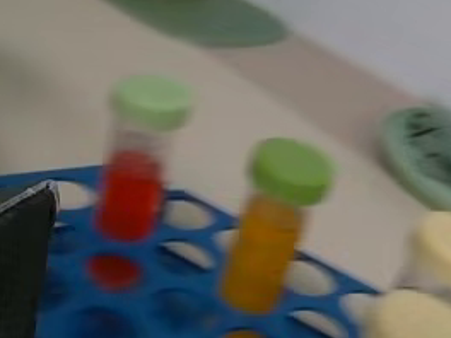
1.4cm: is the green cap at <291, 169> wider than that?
yep

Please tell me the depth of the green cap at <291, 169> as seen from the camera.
26.0cm

